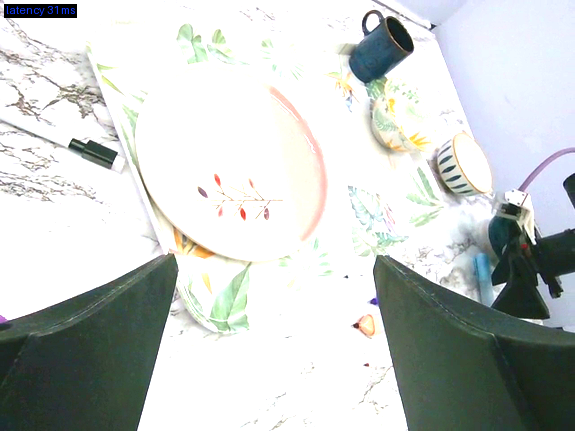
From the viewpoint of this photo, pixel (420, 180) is 564mm away.
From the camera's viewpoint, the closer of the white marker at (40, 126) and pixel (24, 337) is pixel (24, 337).
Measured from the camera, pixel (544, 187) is 699mm away.
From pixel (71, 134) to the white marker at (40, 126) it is 22mm.
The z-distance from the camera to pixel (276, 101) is 401mm.
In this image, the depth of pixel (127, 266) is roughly 273mm.
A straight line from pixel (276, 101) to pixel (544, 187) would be 609mm long.
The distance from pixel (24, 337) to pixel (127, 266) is 221mm.
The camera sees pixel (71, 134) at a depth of 279mm.
